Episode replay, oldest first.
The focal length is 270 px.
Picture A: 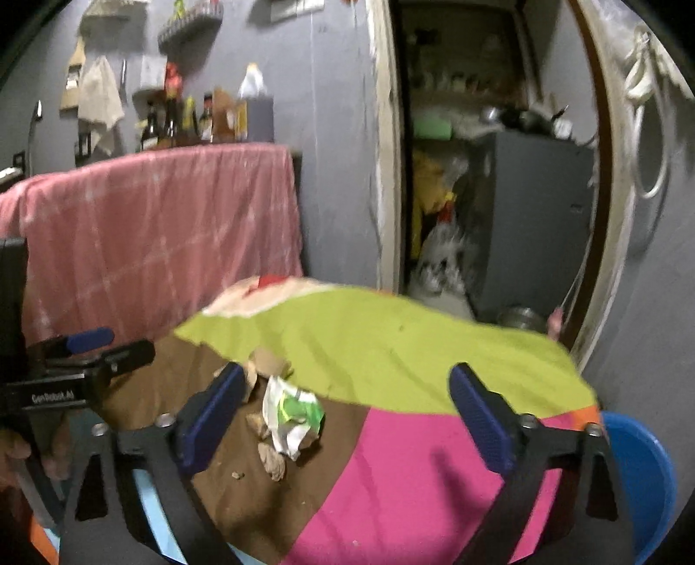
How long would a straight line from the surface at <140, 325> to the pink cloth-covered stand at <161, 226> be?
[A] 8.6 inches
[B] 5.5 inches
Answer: B
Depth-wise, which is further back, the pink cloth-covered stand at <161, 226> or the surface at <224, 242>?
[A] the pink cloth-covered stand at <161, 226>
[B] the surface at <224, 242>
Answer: B
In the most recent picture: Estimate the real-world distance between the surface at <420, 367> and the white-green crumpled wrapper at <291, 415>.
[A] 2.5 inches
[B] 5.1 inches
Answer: B
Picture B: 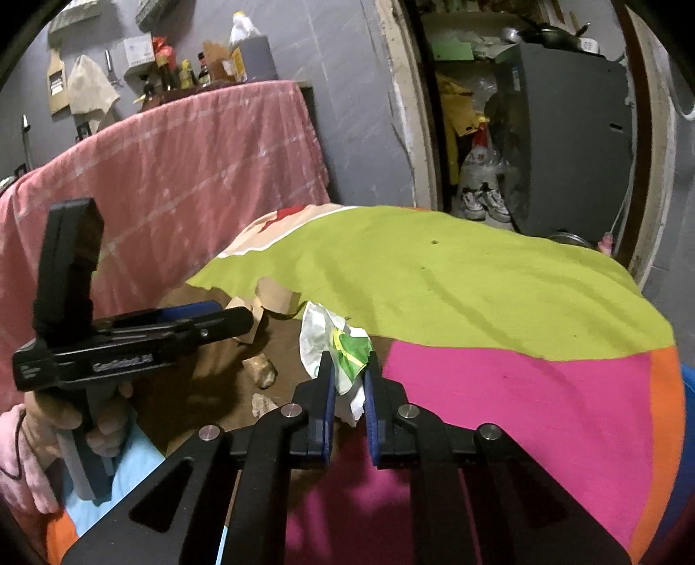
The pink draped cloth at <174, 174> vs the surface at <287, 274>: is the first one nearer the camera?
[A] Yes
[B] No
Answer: B
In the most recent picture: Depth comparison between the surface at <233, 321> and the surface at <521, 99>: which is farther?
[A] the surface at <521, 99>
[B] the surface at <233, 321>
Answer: A
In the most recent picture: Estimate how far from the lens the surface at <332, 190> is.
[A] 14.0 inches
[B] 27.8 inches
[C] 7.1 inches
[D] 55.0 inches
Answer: B
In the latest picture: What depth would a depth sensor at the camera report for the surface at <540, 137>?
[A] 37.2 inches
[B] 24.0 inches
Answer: B
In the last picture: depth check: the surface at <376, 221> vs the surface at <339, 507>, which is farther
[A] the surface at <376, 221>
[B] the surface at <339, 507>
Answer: A
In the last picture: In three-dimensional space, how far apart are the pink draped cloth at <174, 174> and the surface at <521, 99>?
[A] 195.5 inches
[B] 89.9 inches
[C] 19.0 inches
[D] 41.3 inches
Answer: D
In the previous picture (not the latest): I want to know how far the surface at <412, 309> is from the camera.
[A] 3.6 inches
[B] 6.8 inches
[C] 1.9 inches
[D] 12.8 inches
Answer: D
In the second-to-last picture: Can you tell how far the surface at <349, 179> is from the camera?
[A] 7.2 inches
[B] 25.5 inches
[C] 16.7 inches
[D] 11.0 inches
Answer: B
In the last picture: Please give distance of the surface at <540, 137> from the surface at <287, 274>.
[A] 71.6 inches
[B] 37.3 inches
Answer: B
